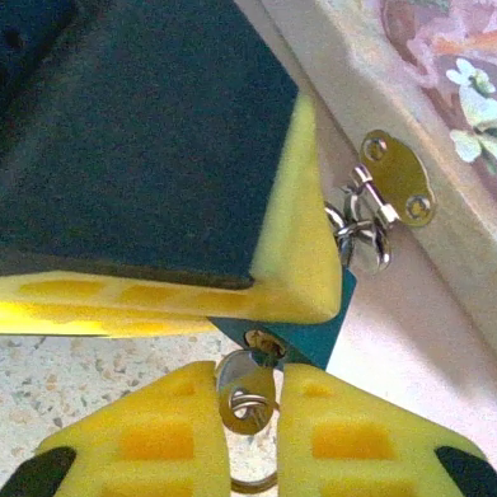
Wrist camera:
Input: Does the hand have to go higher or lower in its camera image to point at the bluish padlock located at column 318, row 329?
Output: Up.
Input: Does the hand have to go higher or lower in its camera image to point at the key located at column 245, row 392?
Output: Up.
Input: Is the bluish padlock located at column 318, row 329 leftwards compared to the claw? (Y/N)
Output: N.
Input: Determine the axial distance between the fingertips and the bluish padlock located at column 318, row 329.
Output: 5 millimetres.
